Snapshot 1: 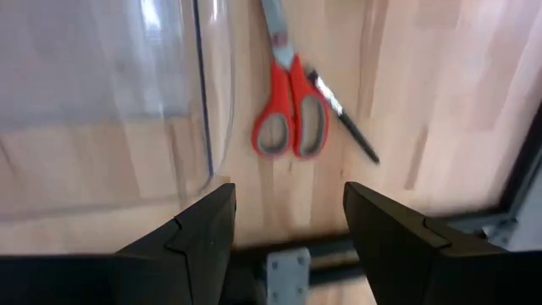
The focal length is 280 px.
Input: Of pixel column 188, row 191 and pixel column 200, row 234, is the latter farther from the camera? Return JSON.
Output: {"result": false}
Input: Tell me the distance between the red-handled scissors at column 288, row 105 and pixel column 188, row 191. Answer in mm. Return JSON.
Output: {"result_mm": 129}
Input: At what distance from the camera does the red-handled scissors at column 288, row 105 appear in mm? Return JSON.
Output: {"result_mm": 248}
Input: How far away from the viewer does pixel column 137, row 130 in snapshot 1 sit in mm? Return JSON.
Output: {"result_mm": 239}
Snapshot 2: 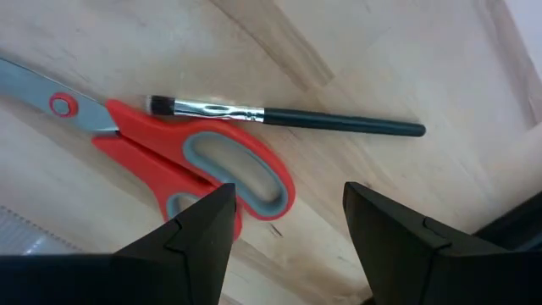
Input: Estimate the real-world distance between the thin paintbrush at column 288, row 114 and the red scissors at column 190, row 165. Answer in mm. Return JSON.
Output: {"result_mm": 54}
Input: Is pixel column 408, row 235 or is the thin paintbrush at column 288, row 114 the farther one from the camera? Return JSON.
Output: {"result": "thin paintbrush at column 288, row 114"}
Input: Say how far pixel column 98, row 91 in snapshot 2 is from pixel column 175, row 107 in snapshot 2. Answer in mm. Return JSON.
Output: {"result_mm": 35}
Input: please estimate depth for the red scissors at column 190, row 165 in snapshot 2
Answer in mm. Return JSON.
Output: {"result_mm": 136}
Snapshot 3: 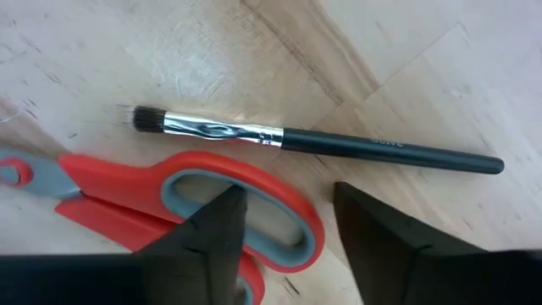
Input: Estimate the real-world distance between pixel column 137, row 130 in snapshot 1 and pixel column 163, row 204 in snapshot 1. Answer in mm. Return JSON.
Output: {"result_mm": 79}
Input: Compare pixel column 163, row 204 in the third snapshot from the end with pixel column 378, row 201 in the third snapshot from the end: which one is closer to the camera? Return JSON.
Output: {"result": "pixel column 378, row 201 in the third snapshot from the end"}
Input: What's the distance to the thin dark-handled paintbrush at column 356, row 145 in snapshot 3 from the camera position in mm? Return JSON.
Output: {"result_mm": 92}
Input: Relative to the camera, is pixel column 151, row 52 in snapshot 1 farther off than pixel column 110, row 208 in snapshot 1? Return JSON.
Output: {"result": false}
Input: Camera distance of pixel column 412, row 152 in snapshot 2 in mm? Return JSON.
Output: {"result_mm": 149}
